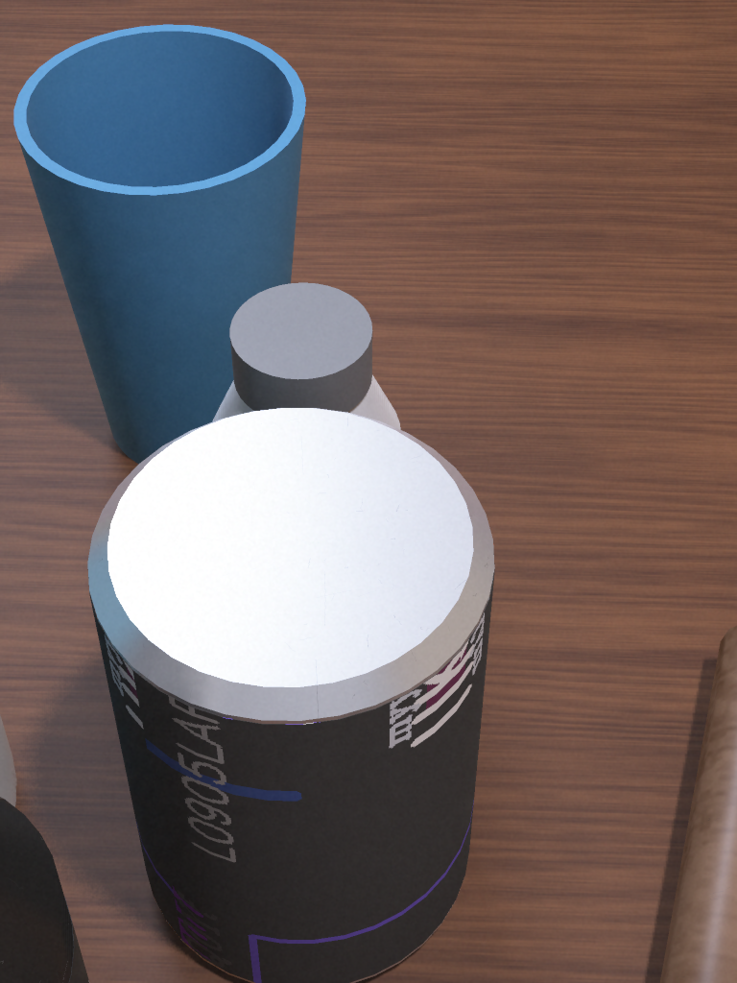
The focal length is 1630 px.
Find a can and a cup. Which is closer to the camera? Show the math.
Can: at (297, 685), depth ≈ 27.3 cm
Cup: at (172, 241), depth ≈ 38.0 cm
Comparison: 27.3 < 38.0
Answer: can
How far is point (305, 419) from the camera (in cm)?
31.4
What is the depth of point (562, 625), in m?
0.42
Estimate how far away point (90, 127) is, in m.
0.42
